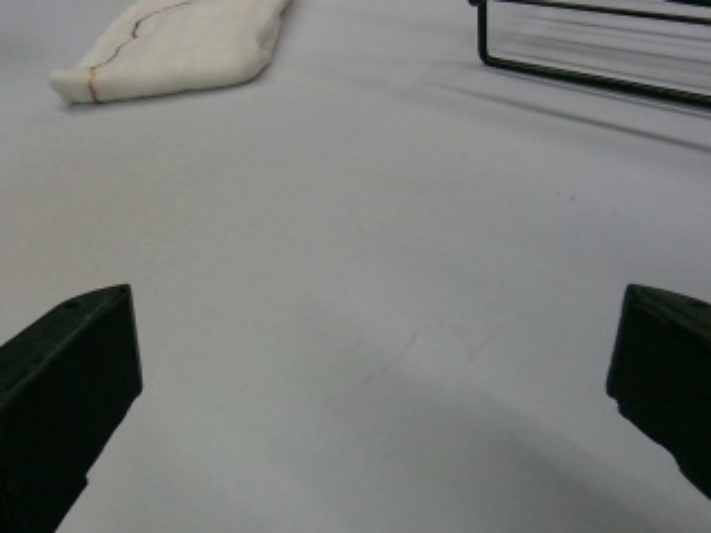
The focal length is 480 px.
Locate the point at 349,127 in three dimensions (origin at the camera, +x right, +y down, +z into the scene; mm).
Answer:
(-3, -67, 233)

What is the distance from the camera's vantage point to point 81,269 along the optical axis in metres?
0.20

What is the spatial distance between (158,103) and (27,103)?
0.376 ft

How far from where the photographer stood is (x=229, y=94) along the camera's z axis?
10.83 inches

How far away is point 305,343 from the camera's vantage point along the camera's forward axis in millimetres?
160

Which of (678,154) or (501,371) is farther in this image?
(678,154)

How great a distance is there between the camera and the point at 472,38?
0.867 feet

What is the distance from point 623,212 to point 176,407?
0.17 m

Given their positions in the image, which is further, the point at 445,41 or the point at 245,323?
the point at 445,41

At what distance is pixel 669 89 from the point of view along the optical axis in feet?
0.68

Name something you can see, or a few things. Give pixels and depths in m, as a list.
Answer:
- cloth [174, 45]: 0.301 m

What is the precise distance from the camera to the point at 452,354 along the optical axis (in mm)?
149

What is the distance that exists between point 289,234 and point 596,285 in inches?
4.37

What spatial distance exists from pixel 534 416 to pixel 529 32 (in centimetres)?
21.1

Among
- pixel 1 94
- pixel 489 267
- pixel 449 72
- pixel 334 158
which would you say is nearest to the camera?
pixel 489 267

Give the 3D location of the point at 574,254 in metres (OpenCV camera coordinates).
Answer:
(0.073, -0.004, 0.165)

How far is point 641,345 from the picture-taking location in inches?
3.31

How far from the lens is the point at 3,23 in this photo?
44.3cm
